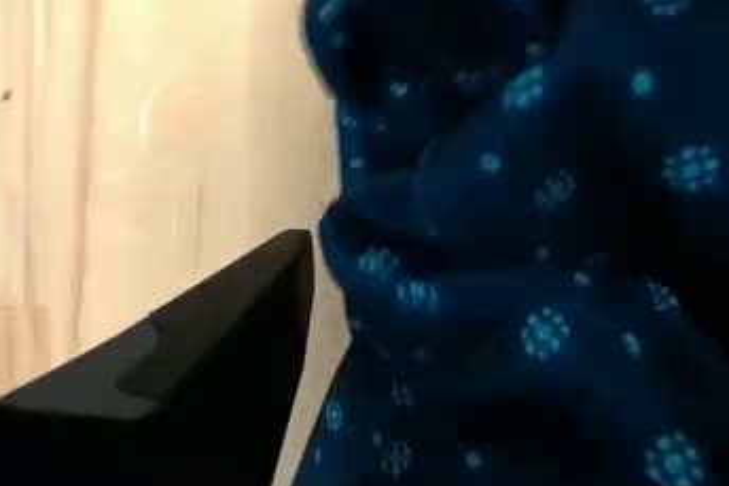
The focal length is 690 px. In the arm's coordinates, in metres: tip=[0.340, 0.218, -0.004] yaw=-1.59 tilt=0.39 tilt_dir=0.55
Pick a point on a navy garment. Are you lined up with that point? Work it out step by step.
Navy garment: at (704, 7)
Spot straight below the gripper: (494, 263)
Offset right in the image ≈ 0.024 m
Offset up in the image ≈ 0.033 m
Image right, in the arm's axes = (cos(yaw), sin(yaw)) = (cos(-1.59), sin(-1.59)) = (-0.019, -1.000)
Image up, in the arm's axes = (-sin(yaw), cos(yaw)) = (1.000, -0.019)
Move = offset right · image right + offset up · image up = 0.024 · (-0.019, -1.000) + 0.033 · (1.000, -0.019) = (0.033, -0.025) m
New position = tip + move = (0.340, 0.218) + (0.033, -0.025) = (0.373, 0.193) m
Distance to move = √(0.033² + (-0.025)²) = 0.041 m
Lined up (within 0.02 m)? 0.041 ≥ 0.02, so no
